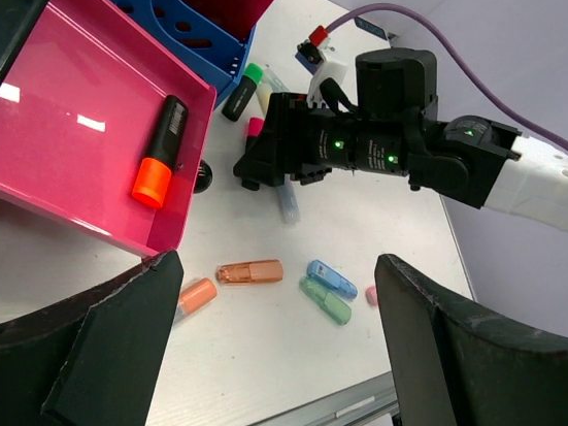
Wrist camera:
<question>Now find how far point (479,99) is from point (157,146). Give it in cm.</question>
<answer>around 73.2 centimetres</answer>
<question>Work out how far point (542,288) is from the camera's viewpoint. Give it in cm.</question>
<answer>around 73.4 centimetres</answer>
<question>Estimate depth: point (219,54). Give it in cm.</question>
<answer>around 43.2 centimetres</answer>
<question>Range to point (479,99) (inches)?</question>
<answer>around 32.4 inches</answer>
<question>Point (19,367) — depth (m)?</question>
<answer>around 0.064 metres</answer>
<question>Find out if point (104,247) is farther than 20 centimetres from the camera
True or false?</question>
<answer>true</answer>
